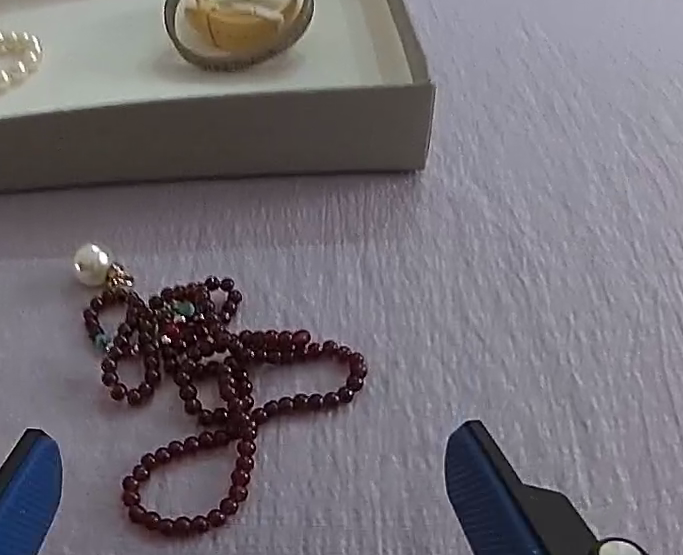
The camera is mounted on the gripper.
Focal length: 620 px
Pixel (53,88) is how far from the camera?
A. 129 millimetres B. 251 millimetres C. 35 millimetres D. 67 millimetres
B
Pixel (12,135) is how far from the camera?
A. 181 millimetres B. 90 millimetres
A
Pixel (253,368) is how far from the camera?
A. 158 millimetres B. 232 millimetres
A
Pixel (321,100) is how far from the camera?
A. 807 millimetres B. 385 millimetres C. 184 millimetres
C
Pixel (448,353) is how far from the camera?
A. 164 millimetres B. 115 millimetres
A
Pixel (173,169) is how far from the camera?
A. 125 millimetres B. 519 millimetres C. 201 millimetres D. 323 millimetres
C
I want to know how far pixel (668,56) is from the camera.
A. 133 millimetres B. 616 millimetres C. 1329 millimetres D. 286 millimetres
D
how far is pixel (253,368) from pixel (448,353) in real life
A. 29 millimetres B. 52 millimetres C. 9 millimetres D. 16 millimetres
B
